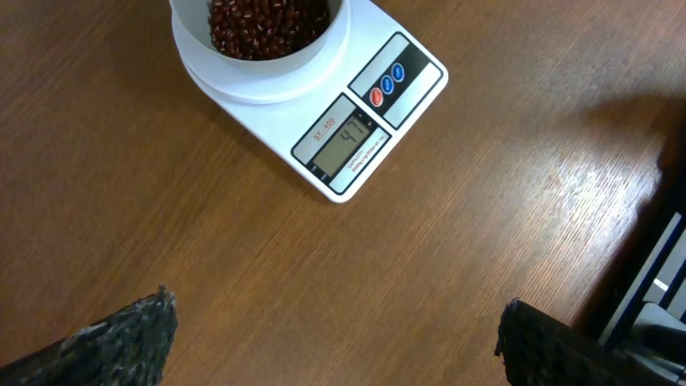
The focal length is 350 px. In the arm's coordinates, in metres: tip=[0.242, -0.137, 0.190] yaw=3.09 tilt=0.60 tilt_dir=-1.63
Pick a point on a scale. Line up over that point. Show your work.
Scale: at (332, 112)
Spot straight below the gripper: (340, 267)
Gap right in the picture ≈ -0.007 m
Gap up in the picture ≈ 0.128 m
Picture right, in the arm's axes = (cos(yaw), sin(yaw)) = (cos(3.09), sin(3.09)) = (-0.999, 0.052)
Picture up, in the arm's axes = (-sin(yaw), cos(yaw)) = (-0.052, -0.999)
Move = gap right * picture right + gap up * picture up = -0.007 * (-0.999, 0.052) + 0.128 * (-0.052, -0.999) = (0.000, -0.128) m
Goal = tip + move = (0.242, -0.137) + (0.000, -0.128) = (0.242, -0.265) m
Length of the move = sqrt(0.000^2 + (-0.128)^2) = 0.128 m
Lined up before the move (within 0.02 m)? 0.128 >= 0.02, so no
